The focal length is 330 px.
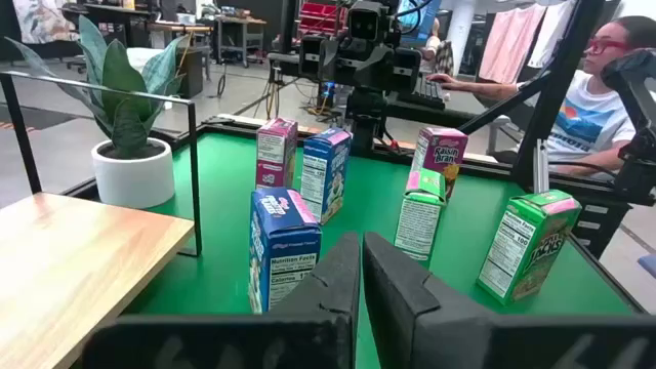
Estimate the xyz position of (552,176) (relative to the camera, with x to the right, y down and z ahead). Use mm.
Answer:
(509, -25, 755)

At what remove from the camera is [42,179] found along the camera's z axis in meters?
2.100

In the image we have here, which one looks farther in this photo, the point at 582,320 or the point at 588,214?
the point at 588,214

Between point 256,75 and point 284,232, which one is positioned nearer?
point 284,232

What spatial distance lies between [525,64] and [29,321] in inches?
198.35

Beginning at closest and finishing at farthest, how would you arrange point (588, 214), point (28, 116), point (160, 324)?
point (160, 324) → point (588, 214) → point (28, 116)

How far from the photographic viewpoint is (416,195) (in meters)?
0.324

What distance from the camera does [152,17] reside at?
3.916 m

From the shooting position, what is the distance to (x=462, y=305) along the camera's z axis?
0.060 metres

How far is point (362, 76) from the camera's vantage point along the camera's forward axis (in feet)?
1.478

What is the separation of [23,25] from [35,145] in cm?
298.5

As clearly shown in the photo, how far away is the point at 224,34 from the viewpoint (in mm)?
5219

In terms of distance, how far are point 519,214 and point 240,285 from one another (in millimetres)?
303

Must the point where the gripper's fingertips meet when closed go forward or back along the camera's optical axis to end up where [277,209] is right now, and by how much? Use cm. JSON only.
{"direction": "forward", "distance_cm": 15.3}

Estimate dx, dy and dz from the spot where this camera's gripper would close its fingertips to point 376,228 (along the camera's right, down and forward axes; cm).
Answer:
(5.8, 4.1, 38.3)

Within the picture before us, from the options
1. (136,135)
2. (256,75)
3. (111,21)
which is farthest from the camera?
(256,75)

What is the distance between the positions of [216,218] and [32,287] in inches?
8.57

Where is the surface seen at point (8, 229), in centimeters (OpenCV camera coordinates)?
(-31.2, 4.0, 31.8)

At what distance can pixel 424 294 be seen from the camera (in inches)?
2.54

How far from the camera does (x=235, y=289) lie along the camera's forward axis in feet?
1.136

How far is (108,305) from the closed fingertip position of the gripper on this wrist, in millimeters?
243

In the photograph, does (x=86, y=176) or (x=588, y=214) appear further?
(x=86, y=176)

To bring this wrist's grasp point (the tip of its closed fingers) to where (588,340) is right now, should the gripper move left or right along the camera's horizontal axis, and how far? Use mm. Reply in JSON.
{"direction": "right", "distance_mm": 18}

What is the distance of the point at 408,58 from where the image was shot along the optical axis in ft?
1.589

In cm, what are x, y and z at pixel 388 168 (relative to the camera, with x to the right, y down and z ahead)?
(12.3, -4.0, 70.8)

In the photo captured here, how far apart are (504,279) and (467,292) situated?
1.71 inches

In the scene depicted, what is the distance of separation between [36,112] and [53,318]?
400.1cm
